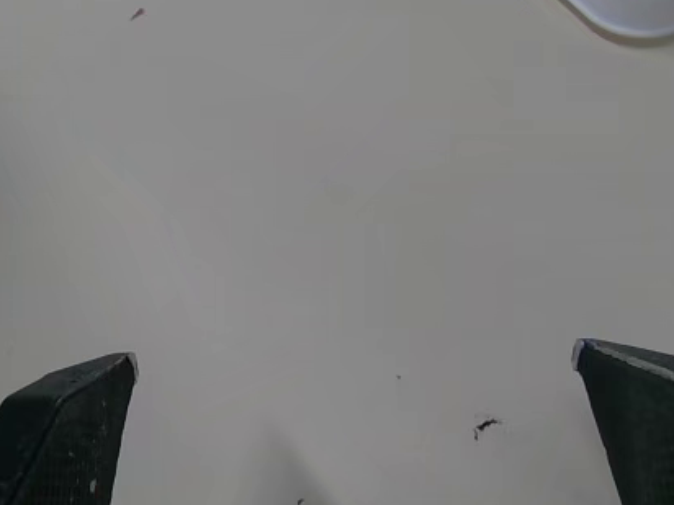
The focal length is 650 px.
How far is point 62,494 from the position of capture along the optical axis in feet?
0.226

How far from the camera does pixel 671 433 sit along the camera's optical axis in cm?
7.8

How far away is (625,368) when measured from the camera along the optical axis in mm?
90

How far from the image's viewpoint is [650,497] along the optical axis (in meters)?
0.082

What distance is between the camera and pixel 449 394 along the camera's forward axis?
6.08 inches

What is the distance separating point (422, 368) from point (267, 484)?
47 millimetres

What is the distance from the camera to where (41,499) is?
0.063 meters

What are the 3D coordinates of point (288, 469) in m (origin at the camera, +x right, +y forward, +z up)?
(-0.011, 0.150, -0.052)

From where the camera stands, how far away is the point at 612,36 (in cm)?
21.1

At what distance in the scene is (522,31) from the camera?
8.55 inches

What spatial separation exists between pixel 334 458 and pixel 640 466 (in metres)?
0.080

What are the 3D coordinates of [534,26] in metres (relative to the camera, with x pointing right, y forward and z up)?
(0.063, 0.217, 0.072)

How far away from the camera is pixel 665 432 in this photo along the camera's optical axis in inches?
3.13

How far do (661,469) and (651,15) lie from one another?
6.84 inches

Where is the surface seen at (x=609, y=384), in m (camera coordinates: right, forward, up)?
(0.039, 0.094, -0.019)
